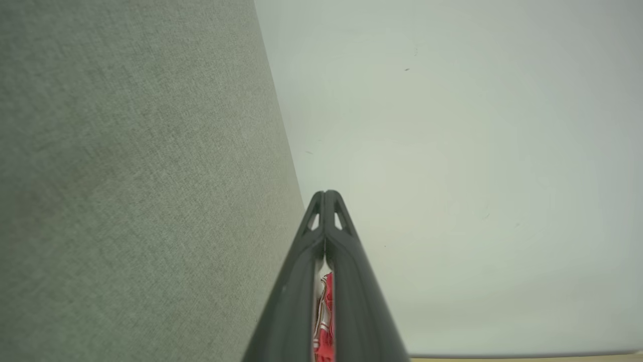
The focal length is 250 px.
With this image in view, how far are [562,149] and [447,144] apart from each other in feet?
0.748

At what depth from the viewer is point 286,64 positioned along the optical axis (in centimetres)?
52.2

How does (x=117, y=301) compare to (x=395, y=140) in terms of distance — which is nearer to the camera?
(x=117, y=301)

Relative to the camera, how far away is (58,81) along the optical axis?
4.42 inches

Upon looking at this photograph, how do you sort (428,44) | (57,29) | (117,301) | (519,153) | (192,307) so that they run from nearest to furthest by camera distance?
(57,29) → (117,301) → (192,307) → (428,44) → (519,153)

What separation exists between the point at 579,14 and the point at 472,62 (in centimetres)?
17.2

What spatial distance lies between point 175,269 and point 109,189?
76 millimetres

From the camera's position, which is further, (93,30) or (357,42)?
(357,42)

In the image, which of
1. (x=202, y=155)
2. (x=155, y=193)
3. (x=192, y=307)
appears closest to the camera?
(x=155, y=193)

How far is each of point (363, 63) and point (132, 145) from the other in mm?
477

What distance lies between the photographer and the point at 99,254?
13.0 cm

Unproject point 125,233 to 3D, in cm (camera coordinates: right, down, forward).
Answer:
(-12.0, 2.5, 14.6)

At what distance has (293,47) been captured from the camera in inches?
19.81

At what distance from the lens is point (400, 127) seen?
541mm

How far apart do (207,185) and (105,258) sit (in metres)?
0.102

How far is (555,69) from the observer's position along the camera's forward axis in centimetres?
41.0

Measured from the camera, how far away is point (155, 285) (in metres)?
0.164

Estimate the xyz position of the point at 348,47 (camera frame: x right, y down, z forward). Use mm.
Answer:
(55, -297, 497)

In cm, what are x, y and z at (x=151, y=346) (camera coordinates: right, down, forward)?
(-11.5, 10.4, 15.8)

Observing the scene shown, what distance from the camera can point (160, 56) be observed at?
17.8cm

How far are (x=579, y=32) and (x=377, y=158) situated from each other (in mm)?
412

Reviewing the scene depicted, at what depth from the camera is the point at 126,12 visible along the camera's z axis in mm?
150

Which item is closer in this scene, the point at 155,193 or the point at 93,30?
the point at 93,30
